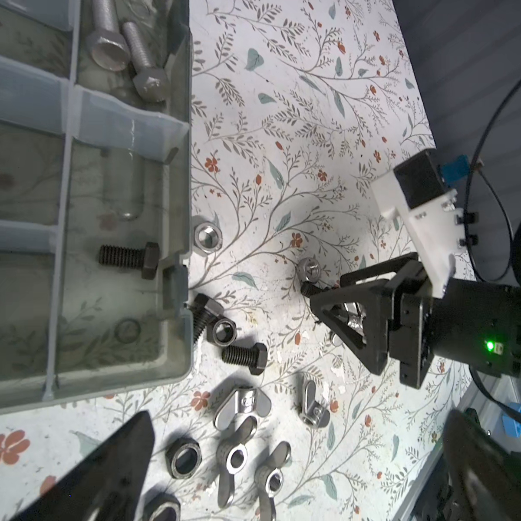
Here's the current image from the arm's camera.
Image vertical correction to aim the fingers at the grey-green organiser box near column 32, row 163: up
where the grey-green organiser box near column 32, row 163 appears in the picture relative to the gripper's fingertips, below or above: above
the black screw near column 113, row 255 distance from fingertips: 0.162 meters
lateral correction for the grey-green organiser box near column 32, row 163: left
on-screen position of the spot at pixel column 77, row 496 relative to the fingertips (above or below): below
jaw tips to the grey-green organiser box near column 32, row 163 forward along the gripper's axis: 0.128 meters
